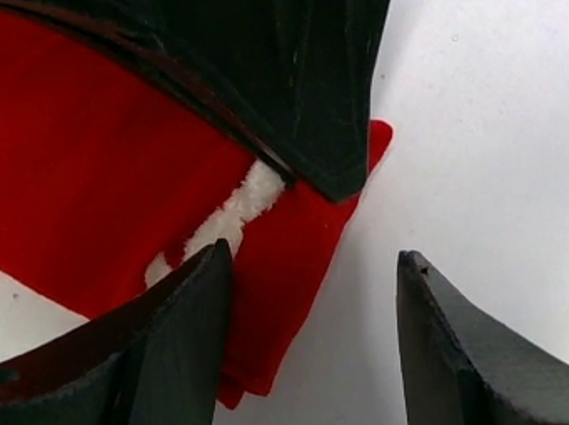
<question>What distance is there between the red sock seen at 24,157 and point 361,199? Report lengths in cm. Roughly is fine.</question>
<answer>9 centimetres</answer>
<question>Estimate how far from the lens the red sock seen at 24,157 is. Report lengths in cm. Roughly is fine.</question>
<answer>17 centimetres</answer>
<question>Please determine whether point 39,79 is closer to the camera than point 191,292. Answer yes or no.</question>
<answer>no</answer>
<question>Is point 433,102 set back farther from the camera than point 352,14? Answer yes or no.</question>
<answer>yes</answer>
